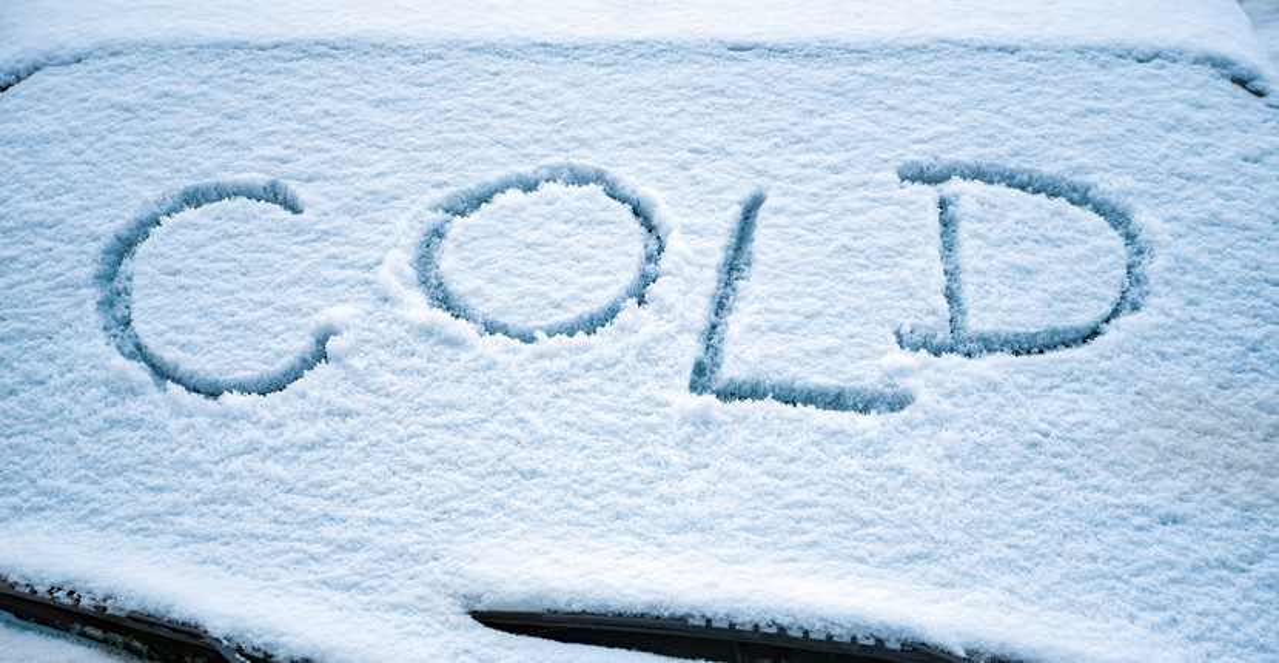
### Between point column 1232, row 370 and point column 749, row 100, which is further from where the shot was taken?
point column 749, row 100

### Between point column 398, row 566 and the word cold written in snow, which is further from where the shot was taken?
word cold written in snow

### Could you tell me how far apart point column 1232, row 370 and the word cold written in snow at pixel column 644, row 272 really are? (in meters) Digits only.
0.508

### camera to point column 860, row 17 distance pls
(in meters) Digits only.
1.217

### Report the point-to-point distance between point column 860, row 17 and point column 398, row 566. (in meters) Digits only.
0.740

